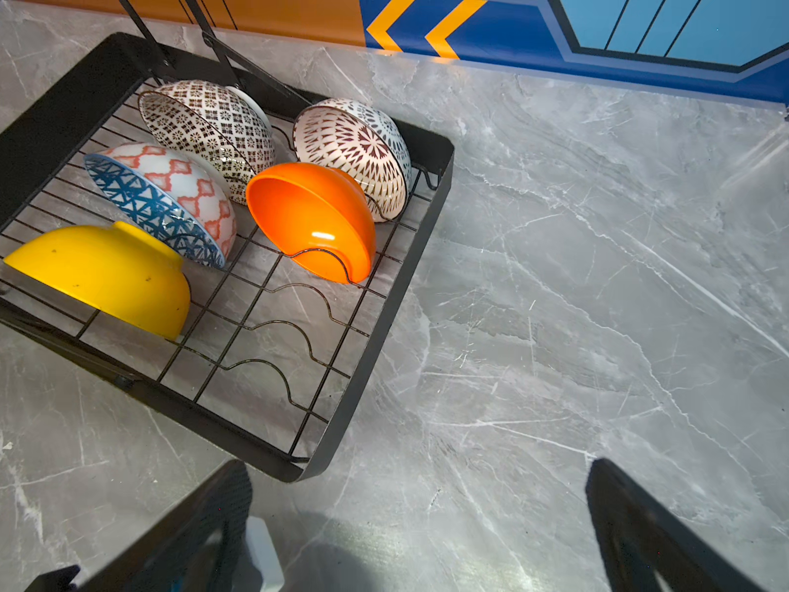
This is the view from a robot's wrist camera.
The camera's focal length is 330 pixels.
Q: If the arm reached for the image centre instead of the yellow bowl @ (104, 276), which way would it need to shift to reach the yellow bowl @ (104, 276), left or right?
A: Left
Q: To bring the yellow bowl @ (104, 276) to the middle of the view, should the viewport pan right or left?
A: Left
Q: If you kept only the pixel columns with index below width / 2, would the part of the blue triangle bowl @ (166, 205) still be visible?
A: Yes
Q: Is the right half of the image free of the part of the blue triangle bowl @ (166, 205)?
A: Yes
